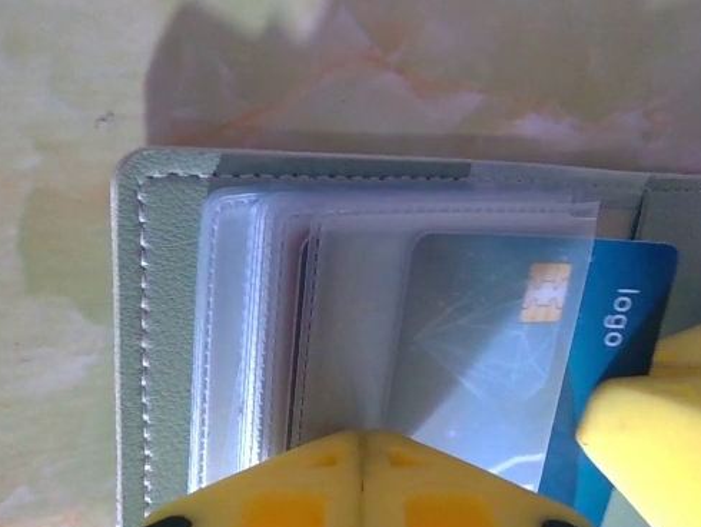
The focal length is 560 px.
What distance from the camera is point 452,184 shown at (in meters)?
0.093

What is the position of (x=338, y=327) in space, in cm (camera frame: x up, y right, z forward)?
(-0.9, -0.2, 8.2)

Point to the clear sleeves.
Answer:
[256,322]

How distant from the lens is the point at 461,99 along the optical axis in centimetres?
9.6

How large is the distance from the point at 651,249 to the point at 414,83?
0.052 m

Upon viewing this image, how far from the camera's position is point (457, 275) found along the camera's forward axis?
0.088 meters

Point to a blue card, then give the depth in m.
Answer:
[621,322], 0.103 m

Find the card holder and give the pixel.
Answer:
[163, 337]

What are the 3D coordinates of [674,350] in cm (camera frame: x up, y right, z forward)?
(-1.8, 6.8, 11.7)

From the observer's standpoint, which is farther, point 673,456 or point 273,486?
point 673,456

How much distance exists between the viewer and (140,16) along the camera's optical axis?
0.236ft

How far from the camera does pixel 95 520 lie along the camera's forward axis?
9.3cm

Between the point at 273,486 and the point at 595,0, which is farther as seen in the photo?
the point at 595,0

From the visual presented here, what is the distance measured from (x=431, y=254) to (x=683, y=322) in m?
0.084

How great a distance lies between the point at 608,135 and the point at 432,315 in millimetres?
58

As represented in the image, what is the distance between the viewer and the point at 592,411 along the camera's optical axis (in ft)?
0.354

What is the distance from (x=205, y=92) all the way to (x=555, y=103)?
0.214ft

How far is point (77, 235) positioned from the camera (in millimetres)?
78

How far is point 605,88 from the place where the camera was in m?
0.109
